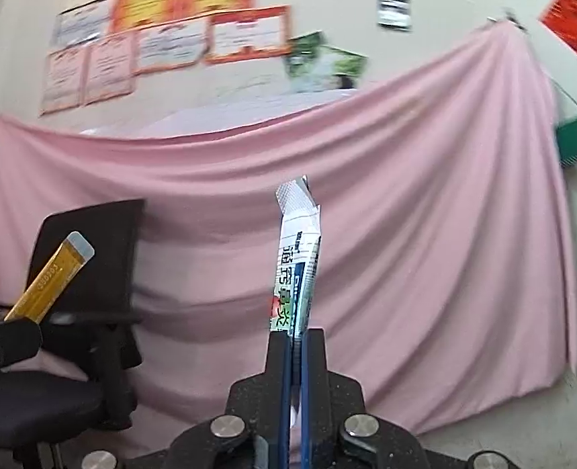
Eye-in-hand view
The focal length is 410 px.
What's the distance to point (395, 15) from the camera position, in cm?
Roughly 117.6 cm from the viewpoint.
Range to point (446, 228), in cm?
The camera is 104.9 cm from point (446, 228).
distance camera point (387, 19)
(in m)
Its depth is about 1.176 m.
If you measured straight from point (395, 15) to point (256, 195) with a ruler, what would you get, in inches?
Somewhere around 29.6 in.
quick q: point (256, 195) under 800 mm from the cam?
No.
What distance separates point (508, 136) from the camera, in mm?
1039 mm.
